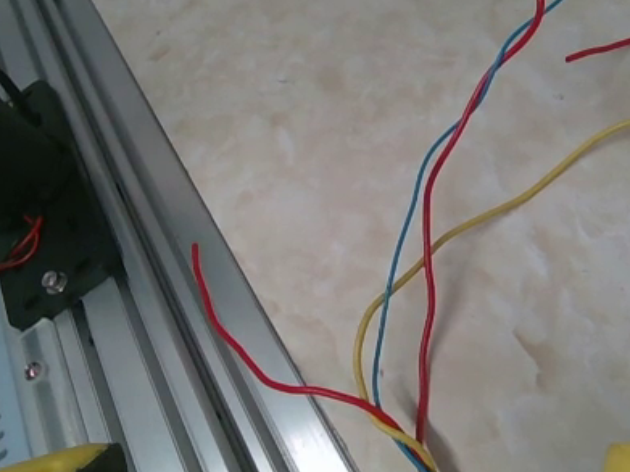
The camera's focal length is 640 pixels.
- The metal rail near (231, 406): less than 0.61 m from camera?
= Yes
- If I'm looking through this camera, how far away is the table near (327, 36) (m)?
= 0.385
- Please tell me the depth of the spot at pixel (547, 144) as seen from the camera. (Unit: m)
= 0.287
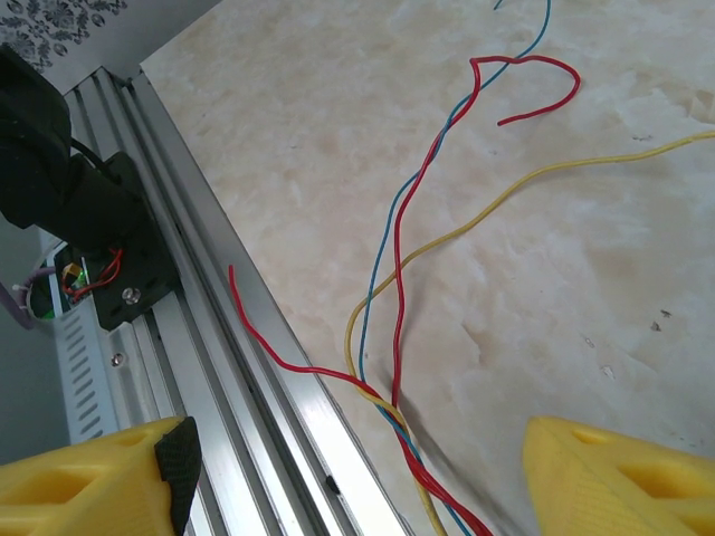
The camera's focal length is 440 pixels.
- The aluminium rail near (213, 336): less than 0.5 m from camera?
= Yes
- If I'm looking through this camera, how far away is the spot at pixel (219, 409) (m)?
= 0.273
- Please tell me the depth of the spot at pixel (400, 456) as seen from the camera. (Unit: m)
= 0.223
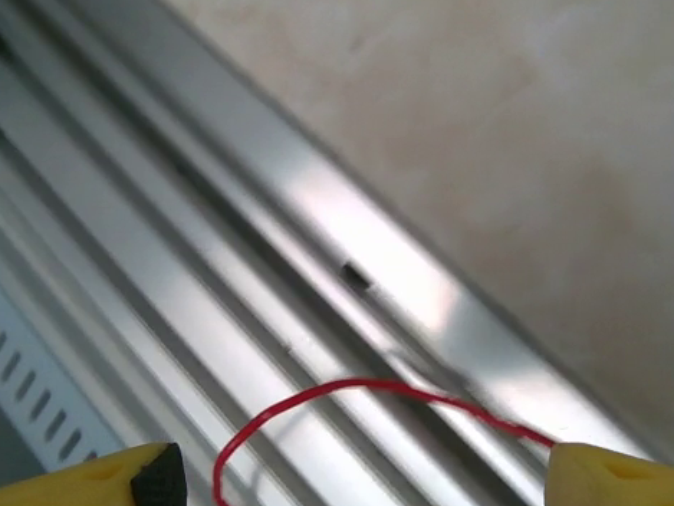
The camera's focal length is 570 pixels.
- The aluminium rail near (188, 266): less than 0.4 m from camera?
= Yes
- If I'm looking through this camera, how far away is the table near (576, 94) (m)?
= 0.147
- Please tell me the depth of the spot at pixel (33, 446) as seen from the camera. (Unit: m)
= 0.238
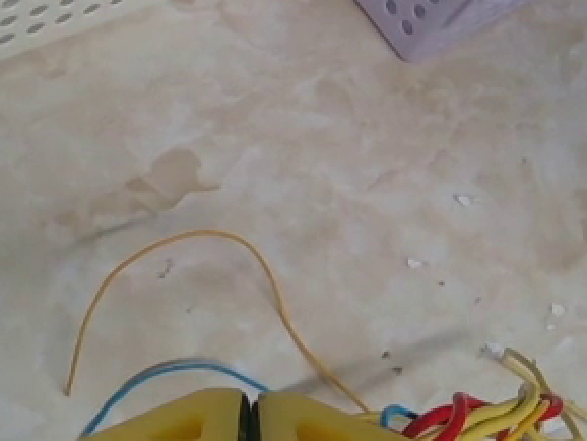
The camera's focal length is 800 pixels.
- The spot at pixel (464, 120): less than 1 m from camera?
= Yes
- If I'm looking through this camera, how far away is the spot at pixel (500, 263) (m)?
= 0.427
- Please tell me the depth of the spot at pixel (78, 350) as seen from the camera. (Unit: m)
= 0.335
